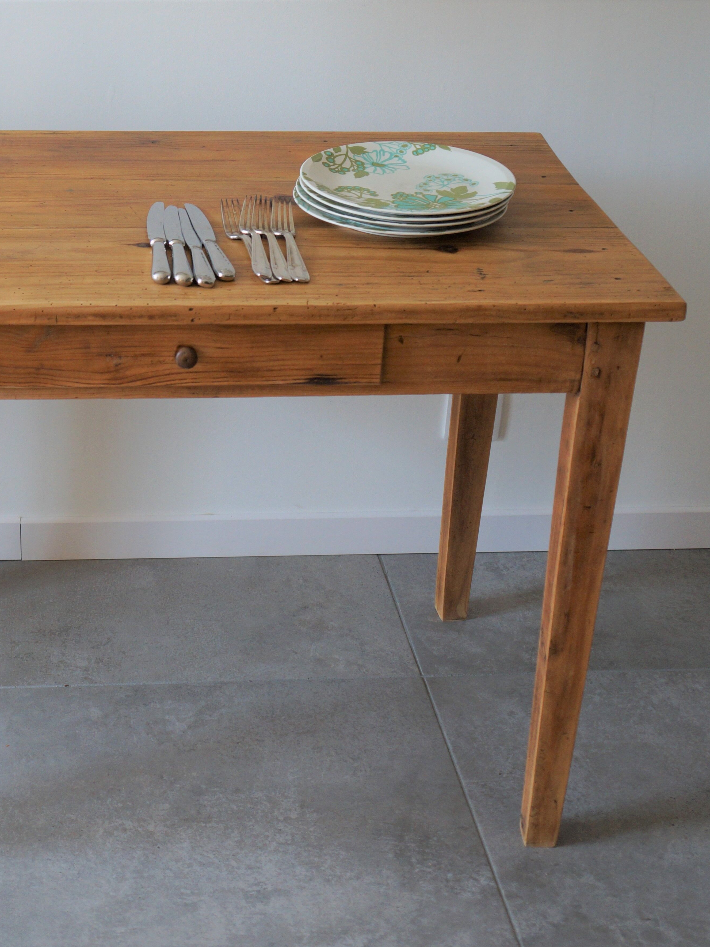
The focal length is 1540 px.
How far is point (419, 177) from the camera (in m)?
1.70
